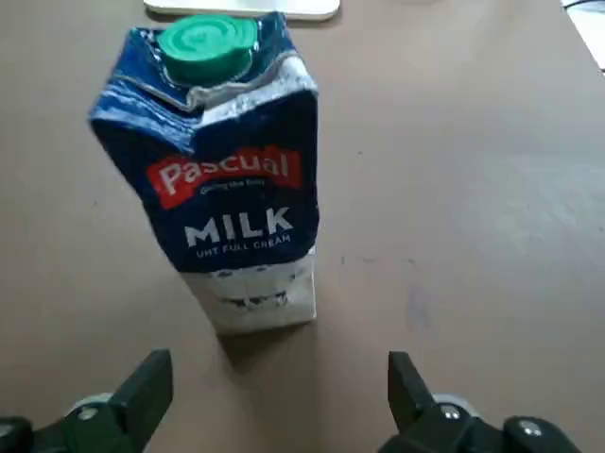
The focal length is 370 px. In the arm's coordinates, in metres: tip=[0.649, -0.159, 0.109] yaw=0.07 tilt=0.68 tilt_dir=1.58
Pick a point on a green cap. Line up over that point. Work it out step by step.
Green cap: at (204, 47)
Where the gripper would land: (285, 392)
Error right in the image ≈ -0.028 m
Error up in the image ≈ 0.082 m
Image right, in the arm's axes = (cos(yaw), sin(yaw)) = (cos(0.07), sin(0.07)) = (0.998, 0.070)
Image up, in the arm's axes = (-sin(yaw), cos(yaw)) = (-0.070, 0.998)
Move = error right · image right + error up · image up = -0.028 · (0.998, 0.070) + 0.082 · (-0.070, 0.998) = (-0.034, 0.080) m
Target = tip + move = (0.649, -0.159) + (-0.034, 0.080) = (0.615, -0.079) m
Distance to move = √((-0.034)² + 0.080²) = 0.087 m
Lined up to begin with (within 0.02 m)? 0.087 ≥ 0.02, so no
